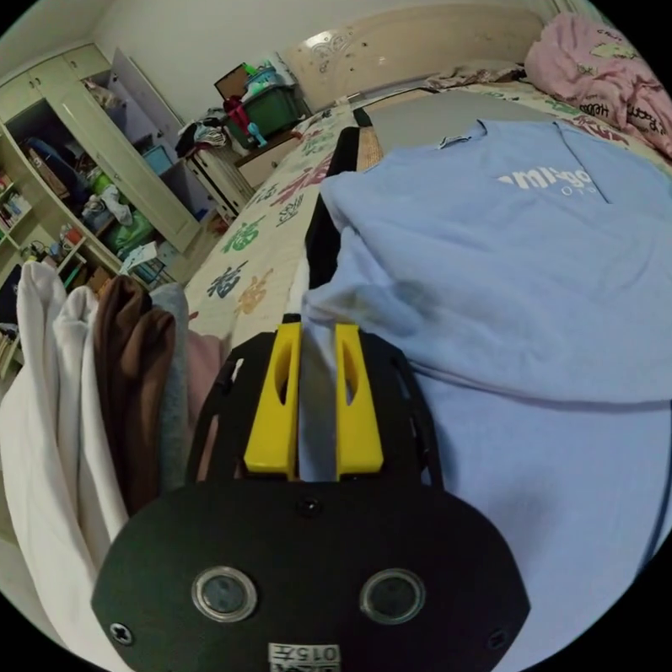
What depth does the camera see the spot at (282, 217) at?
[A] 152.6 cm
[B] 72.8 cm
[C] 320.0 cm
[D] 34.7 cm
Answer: D
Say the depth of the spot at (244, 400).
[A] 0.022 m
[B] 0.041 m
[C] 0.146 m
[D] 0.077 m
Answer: D
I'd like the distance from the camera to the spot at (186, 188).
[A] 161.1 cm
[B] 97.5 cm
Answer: A
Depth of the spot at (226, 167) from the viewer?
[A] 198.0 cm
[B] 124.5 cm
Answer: B
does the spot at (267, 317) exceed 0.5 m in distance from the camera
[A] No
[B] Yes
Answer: A
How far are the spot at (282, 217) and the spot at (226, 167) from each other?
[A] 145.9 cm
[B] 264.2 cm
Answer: A
